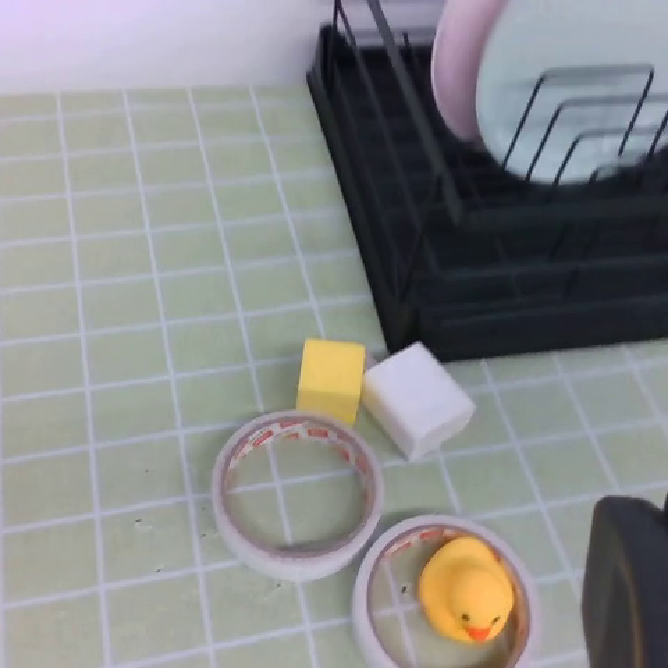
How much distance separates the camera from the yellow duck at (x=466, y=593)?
I'd estimate 41.1 cm.
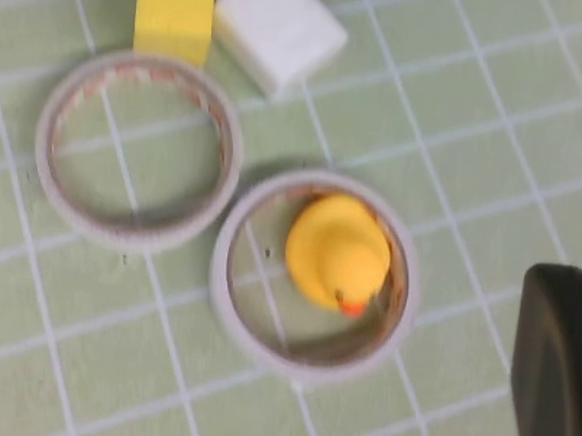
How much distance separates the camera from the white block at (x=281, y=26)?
I'd estimate 41.9 cm.
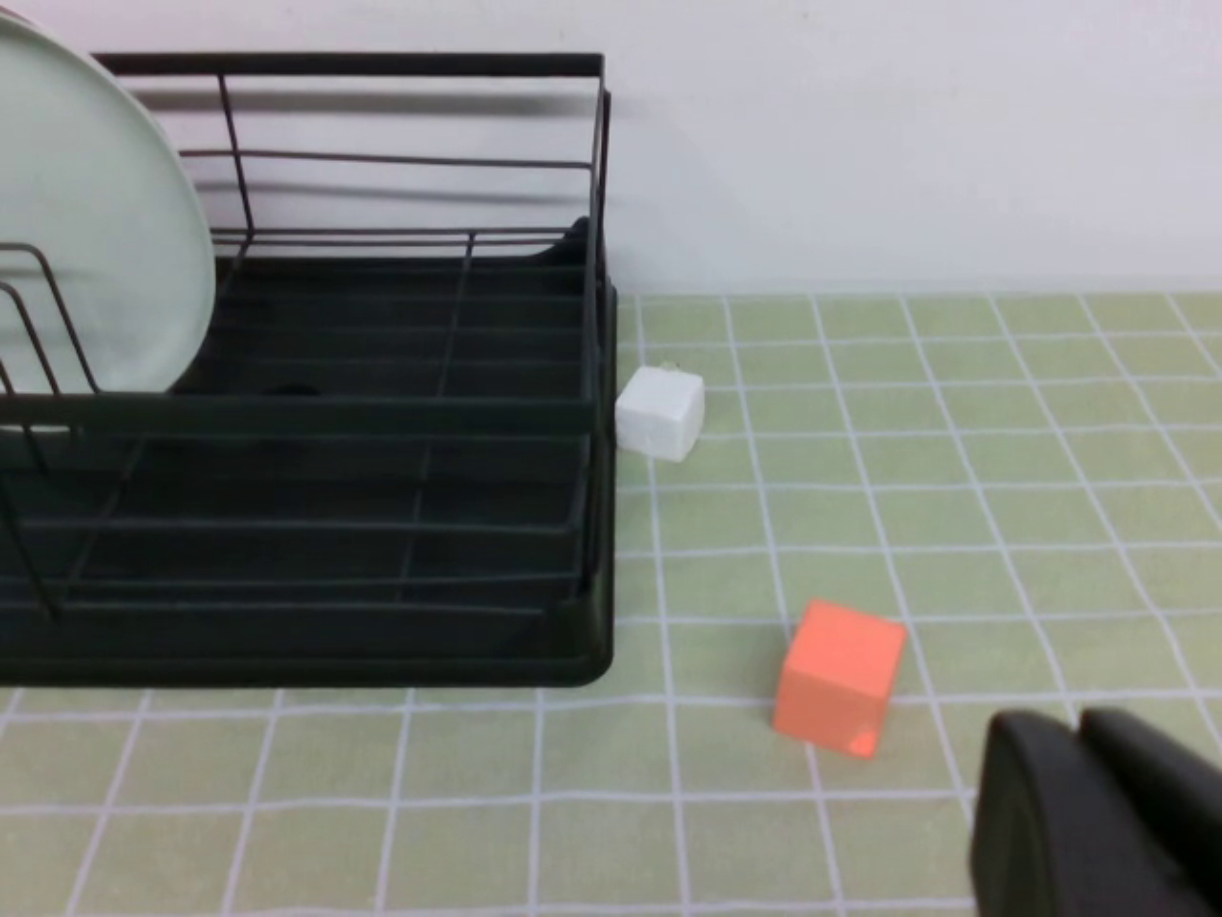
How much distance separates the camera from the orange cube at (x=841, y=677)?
I'd estimate 41.9 cm.
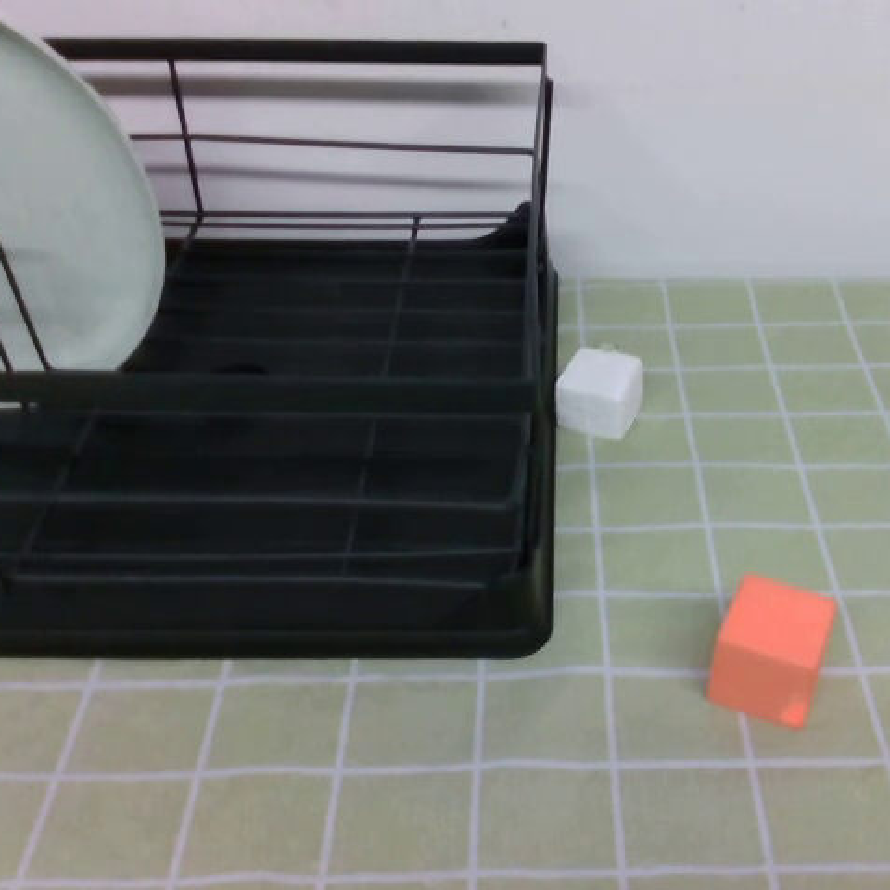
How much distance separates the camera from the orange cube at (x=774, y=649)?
I'd estimate 42.0 cm.
